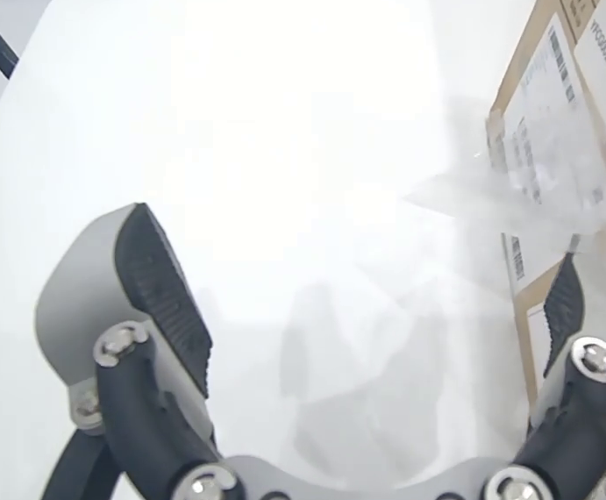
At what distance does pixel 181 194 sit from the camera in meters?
0.256

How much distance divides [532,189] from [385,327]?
3.94 inches

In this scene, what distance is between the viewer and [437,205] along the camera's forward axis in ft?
0.787

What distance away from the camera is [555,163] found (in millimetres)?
165

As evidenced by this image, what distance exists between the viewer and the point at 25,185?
0.872ft

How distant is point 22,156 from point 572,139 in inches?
12.04

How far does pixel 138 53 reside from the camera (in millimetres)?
304

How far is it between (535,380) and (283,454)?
12.1 cm

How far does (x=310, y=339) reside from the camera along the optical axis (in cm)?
21.7

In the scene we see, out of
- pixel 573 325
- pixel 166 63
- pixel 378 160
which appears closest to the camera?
pixel 573 325

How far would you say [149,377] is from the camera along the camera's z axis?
0.079 meters

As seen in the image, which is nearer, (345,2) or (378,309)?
(378,309)

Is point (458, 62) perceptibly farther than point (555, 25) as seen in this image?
Yes

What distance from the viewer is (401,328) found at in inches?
8.44

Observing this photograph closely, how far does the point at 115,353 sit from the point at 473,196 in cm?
21.5

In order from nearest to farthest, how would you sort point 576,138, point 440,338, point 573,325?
point 573,325, point 576,138, point 440,338

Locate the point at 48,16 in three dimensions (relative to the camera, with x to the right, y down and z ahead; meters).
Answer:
(-0.194, -0.177, 0.325)

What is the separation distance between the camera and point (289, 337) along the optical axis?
218 millimetres

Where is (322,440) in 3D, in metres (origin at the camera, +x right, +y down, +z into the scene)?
(0.009, 0.088, 0.198)

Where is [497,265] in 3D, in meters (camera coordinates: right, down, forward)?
(0.108, 0.009, 0.222)

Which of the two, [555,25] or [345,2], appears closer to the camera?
[555,25]

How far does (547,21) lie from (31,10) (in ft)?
5.332

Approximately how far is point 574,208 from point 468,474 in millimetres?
130
